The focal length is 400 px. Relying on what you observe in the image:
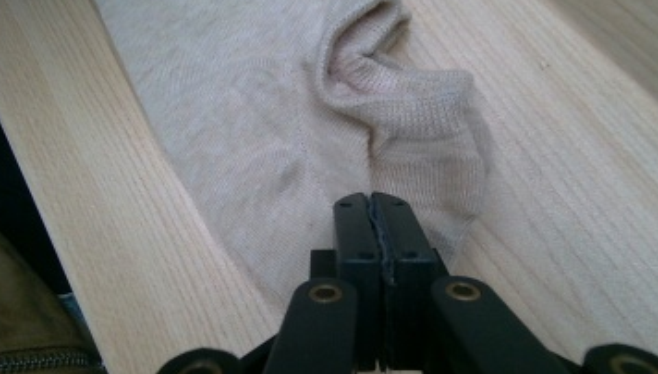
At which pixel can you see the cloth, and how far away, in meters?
[248,115], 0.132 meters

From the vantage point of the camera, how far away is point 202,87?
0.14m

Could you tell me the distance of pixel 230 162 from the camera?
0.423ft

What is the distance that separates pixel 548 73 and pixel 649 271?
62 mm

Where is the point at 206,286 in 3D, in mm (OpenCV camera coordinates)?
(-37, 30, 120)

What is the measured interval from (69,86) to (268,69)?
75 mm

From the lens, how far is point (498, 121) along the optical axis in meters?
0.12

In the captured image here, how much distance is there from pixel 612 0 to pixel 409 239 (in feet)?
0.36

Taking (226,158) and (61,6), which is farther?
(61,6)

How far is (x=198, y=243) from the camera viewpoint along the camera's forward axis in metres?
0.12

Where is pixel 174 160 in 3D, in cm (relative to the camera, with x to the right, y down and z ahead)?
(-5.0, -0.9, 13.2)

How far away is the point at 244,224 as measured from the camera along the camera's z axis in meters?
0.12

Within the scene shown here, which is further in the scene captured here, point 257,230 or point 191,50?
point 191,50

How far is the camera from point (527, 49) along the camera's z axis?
0.406ft

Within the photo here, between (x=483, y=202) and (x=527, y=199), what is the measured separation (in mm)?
15

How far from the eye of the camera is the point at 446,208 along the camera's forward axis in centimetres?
9.9

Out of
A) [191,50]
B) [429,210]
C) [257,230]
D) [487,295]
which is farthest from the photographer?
[191,50]

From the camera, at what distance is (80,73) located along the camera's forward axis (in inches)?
5.82
